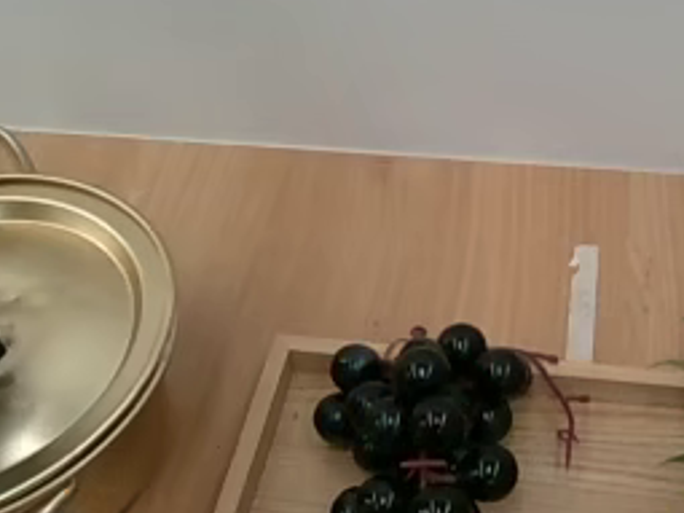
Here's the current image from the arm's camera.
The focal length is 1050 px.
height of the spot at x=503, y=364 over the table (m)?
0.055 meters
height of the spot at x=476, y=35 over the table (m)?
0.079 meters
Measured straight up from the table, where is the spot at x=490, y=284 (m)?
0.000 meters
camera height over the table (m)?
0.368 meters
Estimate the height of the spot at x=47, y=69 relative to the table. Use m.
0.043 meters
